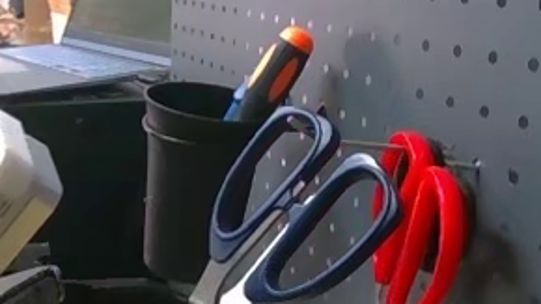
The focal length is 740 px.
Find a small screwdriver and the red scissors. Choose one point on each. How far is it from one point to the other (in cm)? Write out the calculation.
Small screwdriver: pixel (262, 94), depth ≈ 41.8 cm
Red scissors: pixel (435, 202), depth ≈ 30.6 cm
Gap in the image plane ≈ 9.5 cm
Depth gap = 41.8 - 30.6 = 11.2 cm
Straight-line distance = sqrt(gap in the image plane^2 + depth gap^2) = sqrt(9.5^2 + 11.2^2) = 14.7 cm
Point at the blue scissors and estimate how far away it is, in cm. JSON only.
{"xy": [237, 235], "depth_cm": 30.9}
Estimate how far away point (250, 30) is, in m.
0.53
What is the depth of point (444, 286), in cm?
31.0
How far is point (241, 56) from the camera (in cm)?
55.1
